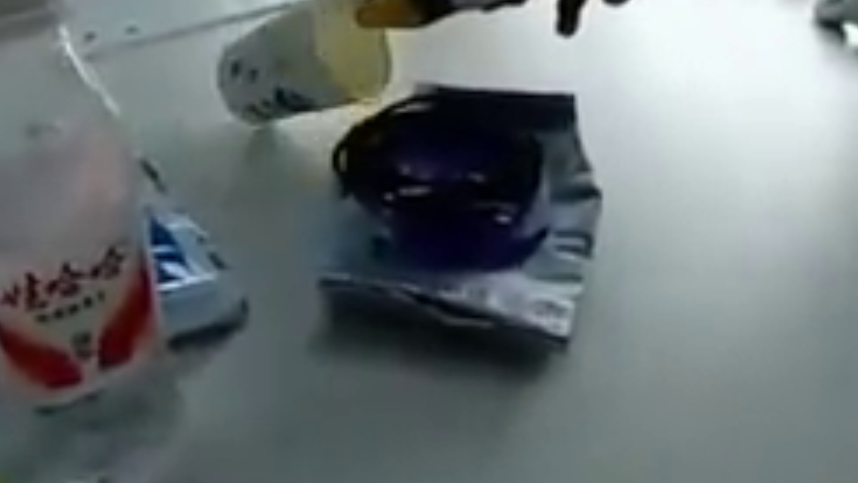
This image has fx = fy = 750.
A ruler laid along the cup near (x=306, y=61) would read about 9.5cm.
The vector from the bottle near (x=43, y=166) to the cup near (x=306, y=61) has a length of 23.8cm.
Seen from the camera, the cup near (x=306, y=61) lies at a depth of 38.2cm.
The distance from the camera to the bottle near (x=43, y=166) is 15.4cm.
